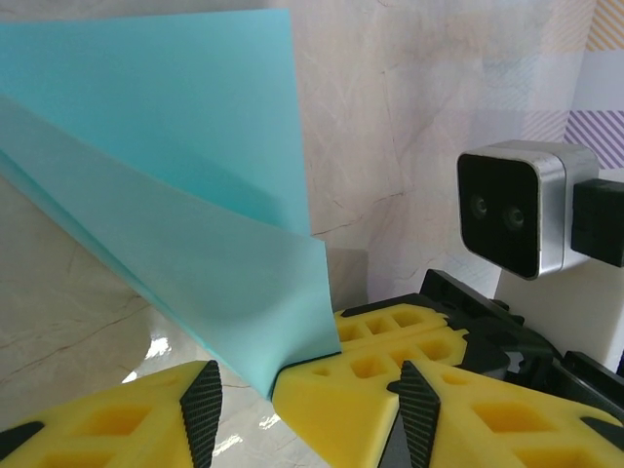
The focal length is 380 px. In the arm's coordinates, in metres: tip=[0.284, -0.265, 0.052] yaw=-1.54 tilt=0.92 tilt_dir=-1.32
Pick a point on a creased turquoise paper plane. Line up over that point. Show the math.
Creased turquoise paper plane: pixel (150, 134)
Spot straight below the gripper: (236, 344)
Gap right in the picture ≈ -0.014 m
Gap up in the picture ≈ 0.058 m
Picture right, in the arm's axes = (cos(yaw), sin(yaw)) = (cos(-1.54), sin(-1.54)) = (0.031, -1.000)
Picture up, in the arm's axes = (-sin(yaw), cos(yaw)) = (1.000, 0.031)
Move = gap right * picture right + gap up * picture up = -0.014 * (0.031, -1.000) + 0.058 * (1.000, 0.031) = (0.058, 0.016) m
Goal = tip + move = (0.284, -0.265) + (0.058, 0.016) = (0.342, -0.249) m
Length of the move = sqrt(0.058^2 + 0.016^2) = 0.060 m
Lined up before the move (within 0.02 m)? 0.060 >= 0.02, so no
